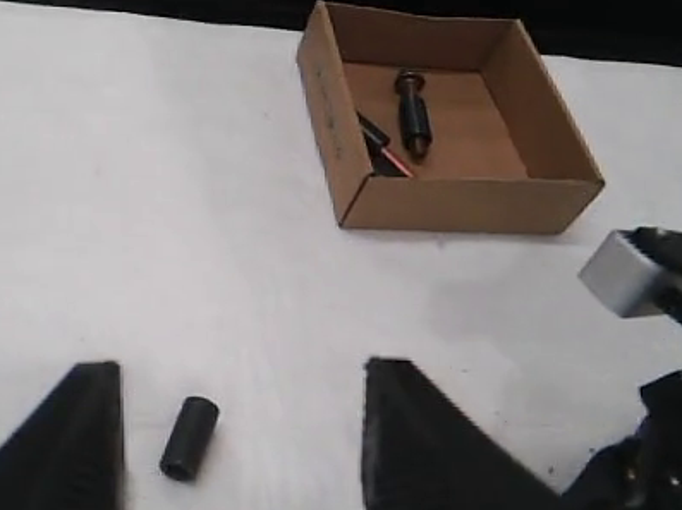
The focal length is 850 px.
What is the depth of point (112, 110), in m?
0.514
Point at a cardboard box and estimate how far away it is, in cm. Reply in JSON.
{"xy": [447, 184], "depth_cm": 47.3}
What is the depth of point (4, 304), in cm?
41.4
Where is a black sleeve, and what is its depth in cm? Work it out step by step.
Pixel: (189, 437)
Endpoints: (174, 479), (206, 399)
Span in pixels = √((206 - 174)² + (479 - 399)²) = 86 px
Actual span ≈ 3.7 cm
Distance = focal length × actual span / span in pixels = 850 × 3.7 / 86 = 36.6 cm
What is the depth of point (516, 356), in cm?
46.4
